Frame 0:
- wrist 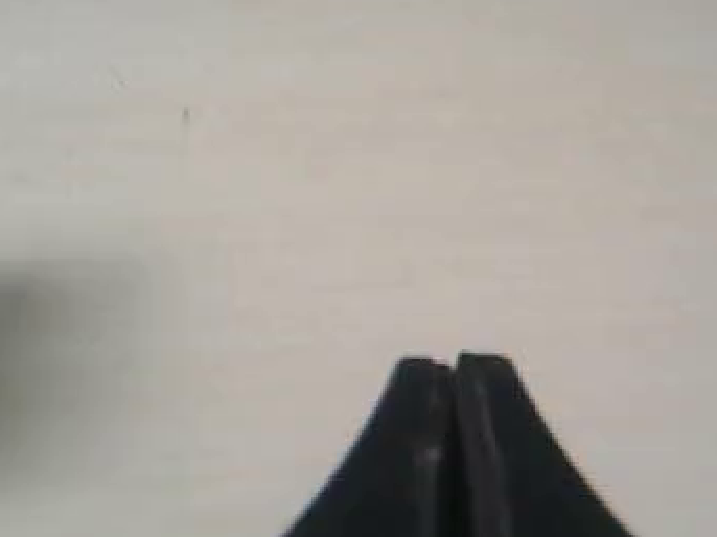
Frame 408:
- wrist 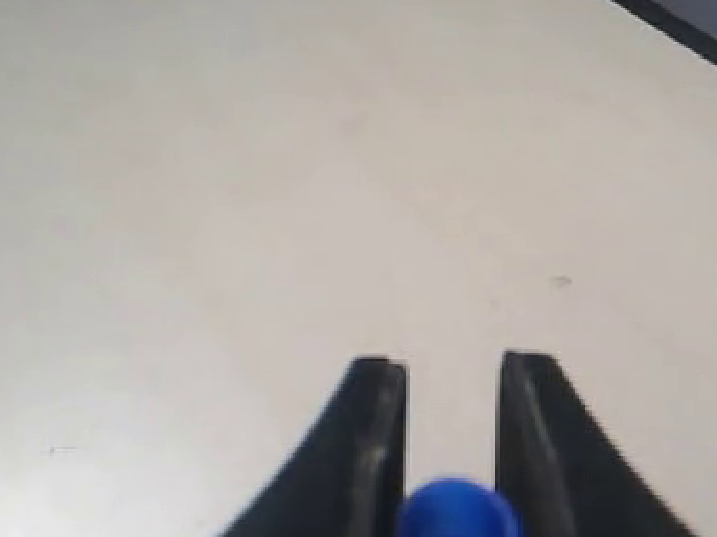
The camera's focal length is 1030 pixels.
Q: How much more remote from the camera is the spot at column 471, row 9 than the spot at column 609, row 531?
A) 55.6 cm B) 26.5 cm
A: A)
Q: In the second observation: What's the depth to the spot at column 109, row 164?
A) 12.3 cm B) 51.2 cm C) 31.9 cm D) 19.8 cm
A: B)
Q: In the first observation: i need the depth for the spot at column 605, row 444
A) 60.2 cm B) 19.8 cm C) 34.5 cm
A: C)
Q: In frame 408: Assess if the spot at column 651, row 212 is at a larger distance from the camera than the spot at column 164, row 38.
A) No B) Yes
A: A)
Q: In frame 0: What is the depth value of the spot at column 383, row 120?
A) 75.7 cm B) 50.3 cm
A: B)
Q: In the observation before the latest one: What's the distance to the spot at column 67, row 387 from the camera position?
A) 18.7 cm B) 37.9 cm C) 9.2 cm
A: B)
